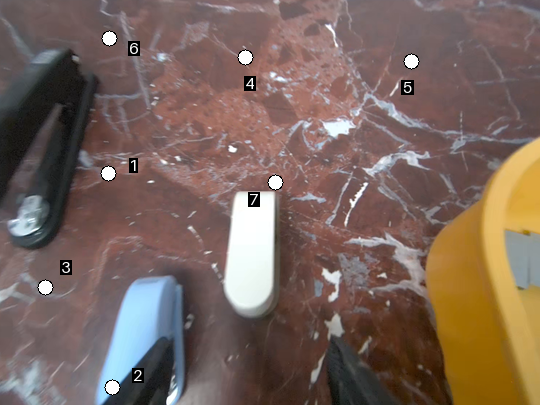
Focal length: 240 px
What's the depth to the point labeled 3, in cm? 15.0 cm from the camera.
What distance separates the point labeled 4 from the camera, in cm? Approximately 21.7 cm.
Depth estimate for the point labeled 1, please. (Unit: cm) Looks like 18.1 cm.
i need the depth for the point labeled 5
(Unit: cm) The camera is 20.4 cm from the point labeled 5.
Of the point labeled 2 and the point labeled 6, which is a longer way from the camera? The point labeled 6 sits farther back.
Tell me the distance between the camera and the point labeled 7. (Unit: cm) I'd say 17.1 cm.
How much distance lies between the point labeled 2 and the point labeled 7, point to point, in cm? I'd say 13.3 cm.
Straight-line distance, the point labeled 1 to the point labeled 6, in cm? Approximately 15.4 cm.
